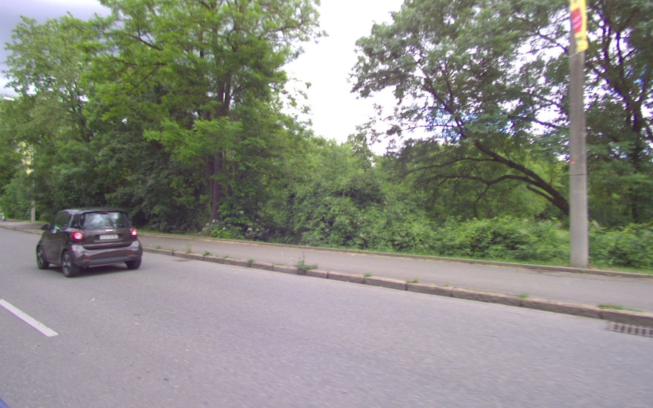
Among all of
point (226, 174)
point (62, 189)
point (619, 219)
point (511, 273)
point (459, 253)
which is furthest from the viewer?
point (62, 189)

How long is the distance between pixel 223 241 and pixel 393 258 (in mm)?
7374

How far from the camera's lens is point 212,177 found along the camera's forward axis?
15.4 meters

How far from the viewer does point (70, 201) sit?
25155 millimetres

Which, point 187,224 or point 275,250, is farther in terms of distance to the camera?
point 187,224

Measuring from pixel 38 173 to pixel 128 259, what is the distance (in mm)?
30908

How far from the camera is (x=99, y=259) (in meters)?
7.78

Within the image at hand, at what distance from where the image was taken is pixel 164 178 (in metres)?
19.4

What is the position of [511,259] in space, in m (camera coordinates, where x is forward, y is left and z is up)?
(8.96, -4.04, -1.18)

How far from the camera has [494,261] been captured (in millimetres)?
8686

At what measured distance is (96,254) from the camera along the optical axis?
7.71 meters

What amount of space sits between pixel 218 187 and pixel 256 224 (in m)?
2.34

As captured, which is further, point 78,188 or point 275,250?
point 78,188

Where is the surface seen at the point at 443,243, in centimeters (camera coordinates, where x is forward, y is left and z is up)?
(1087, -313, -102)

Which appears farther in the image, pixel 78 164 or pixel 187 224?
pixel 78 164

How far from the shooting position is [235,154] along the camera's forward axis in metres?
18.5

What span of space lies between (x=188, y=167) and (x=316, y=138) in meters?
5.92

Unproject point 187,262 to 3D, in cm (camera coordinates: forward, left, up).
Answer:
(1103, 389, -157)

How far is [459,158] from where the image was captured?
68.3ft

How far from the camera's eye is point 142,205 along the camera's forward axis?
2165 cm

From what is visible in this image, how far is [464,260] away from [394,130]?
42.8ft

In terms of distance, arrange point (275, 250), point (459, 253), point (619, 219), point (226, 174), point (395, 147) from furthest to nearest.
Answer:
point (395, 147), point (226, 174), point (619, 219), point (275, 250), point (459, 253)

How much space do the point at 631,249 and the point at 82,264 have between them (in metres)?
11.4
